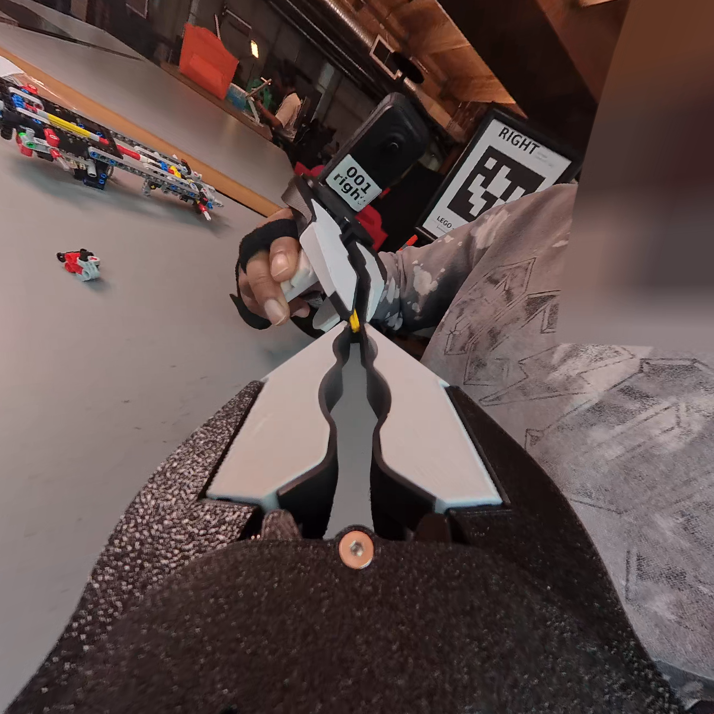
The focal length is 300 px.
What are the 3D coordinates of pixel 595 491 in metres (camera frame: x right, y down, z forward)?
(0.146, 0.082, 0.183)

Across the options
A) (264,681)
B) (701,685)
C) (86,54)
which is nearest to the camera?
(264,681)

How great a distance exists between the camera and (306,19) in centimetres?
460.2

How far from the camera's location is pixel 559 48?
3.155 metres

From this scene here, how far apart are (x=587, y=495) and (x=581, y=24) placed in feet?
16.220

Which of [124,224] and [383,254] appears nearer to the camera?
[124,224]

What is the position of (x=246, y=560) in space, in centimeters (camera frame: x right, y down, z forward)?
(-1.8, 3.4, 5.0)

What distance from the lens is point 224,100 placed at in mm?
2236

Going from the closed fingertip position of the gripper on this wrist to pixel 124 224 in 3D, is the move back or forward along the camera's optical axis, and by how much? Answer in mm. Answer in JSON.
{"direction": "forward", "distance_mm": 174}

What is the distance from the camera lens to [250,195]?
595mm

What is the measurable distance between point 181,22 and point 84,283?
5873 mm

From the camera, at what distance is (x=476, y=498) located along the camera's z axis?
0.064 m

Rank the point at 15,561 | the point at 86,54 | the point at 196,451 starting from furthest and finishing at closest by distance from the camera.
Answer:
the point at 86,54 > the point at 15,561 > the point at 196,451

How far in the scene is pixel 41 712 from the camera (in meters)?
0.039

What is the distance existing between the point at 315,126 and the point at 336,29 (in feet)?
9.222

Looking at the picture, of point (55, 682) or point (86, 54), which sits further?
point (86, 54)

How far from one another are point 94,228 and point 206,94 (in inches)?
100.55

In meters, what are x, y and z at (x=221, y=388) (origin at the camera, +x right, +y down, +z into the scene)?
(-0.107, 0.025, 0.236)

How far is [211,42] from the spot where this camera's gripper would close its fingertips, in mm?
2902

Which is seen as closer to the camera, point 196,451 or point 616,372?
point 196,451

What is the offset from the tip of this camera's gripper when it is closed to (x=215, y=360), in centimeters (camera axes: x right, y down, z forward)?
(-12.0, 1.7, 10.2)

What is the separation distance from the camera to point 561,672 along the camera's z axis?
40 millimetres

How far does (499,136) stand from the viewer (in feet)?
2.216

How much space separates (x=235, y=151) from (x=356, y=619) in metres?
1.014

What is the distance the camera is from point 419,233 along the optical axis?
80.4 cm

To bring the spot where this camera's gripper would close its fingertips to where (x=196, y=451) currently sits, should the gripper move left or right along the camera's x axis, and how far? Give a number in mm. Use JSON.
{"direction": "left", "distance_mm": 39}

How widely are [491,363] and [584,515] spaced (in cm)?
12.3
